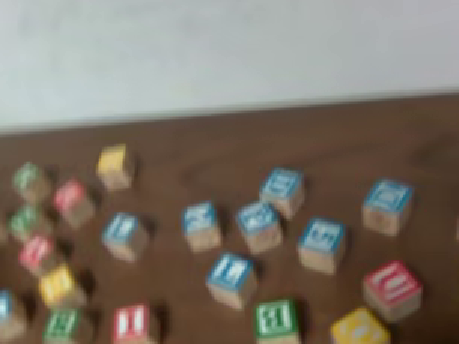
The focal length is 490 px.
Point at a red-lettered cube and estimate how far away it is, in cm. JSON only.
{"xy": [393, 286], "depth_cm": 36.0}
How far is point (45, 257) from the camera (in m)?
0.488
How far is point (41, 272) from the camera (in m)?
0.492
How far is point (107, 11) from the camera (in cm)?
52.0
